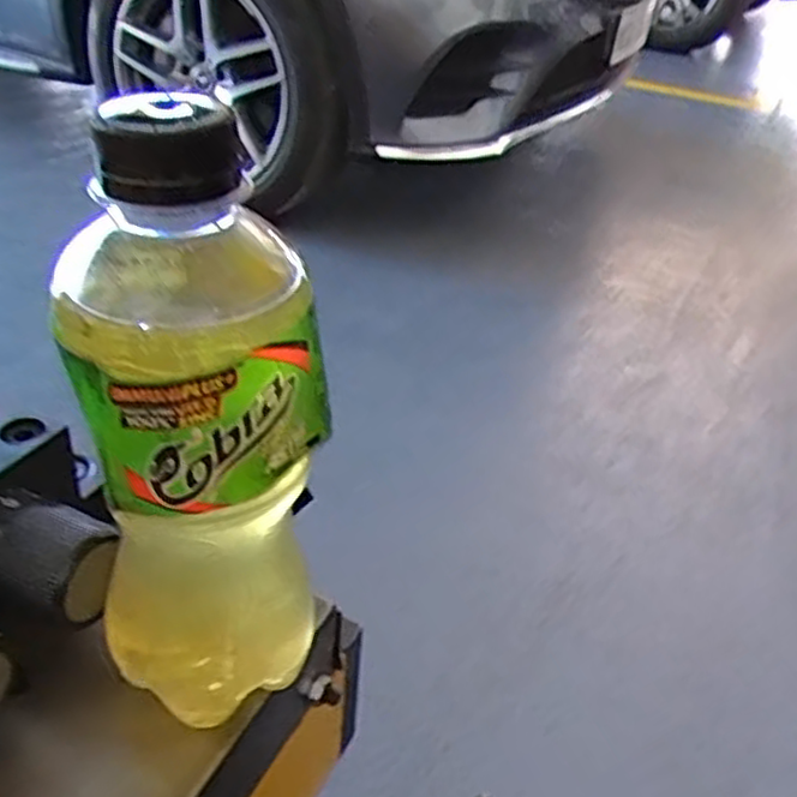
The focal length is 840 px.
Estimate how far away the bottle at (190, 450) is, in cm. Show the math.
Edge pixels: (121, 95), (226, 720)
True size ~ 15.6 cm
Size in the image = sqrt((226 - 121)**2 + (720 - 95)**2) = 634 px
Depth = focal length * true size / size in the image = 840 * 15.6 / 634 = 20.7 cm
